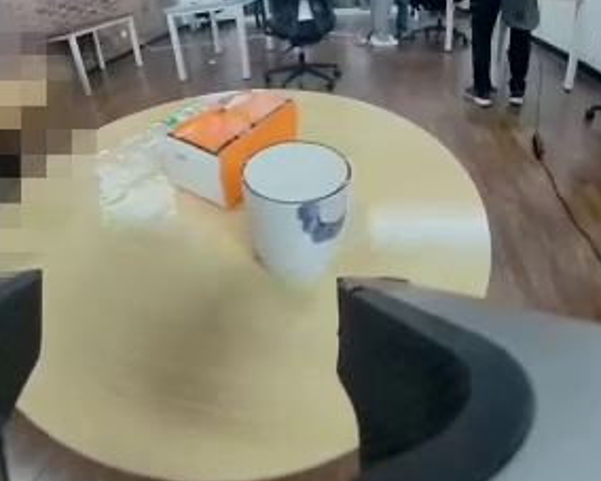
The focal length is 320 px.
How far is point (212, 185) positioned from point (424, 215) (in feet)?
0.687

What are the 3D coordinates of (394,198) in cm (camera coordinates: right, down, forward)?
(9.8, -4.0, 34.6)

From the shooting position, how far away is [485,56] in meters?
1.892

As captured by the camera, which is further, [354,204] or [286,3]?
[286,3]

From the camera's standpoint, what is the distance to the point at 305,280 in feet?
0.902

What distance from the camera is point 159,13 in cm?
445.3

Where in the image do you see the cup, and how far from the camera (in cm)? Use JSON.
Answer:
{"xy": [297, 208], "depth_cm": 20.5}

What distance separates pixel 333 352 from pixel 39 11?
14.200 ft

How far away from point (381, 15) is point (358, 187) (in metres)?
3.560

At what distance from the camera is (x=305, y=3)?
1.853 meters

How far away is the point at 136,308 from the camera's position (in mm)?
244

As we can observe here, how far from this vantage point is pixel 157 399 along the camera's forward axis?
7.86 inches

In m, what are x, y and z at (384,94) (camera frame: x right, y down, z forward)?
(0.659, -1.005, 2.248)

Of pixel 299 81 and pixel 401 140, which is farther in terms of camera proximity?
pixel 299 81

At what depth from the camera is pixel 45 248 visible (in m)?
0.272

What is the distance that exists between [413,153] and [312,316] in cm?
25.3

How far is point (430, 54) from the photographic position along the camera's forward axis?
2937 mm

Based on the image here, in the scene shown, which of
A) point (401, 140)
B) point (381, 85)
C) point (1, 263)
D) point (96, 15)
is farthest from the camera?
point (96, 15)
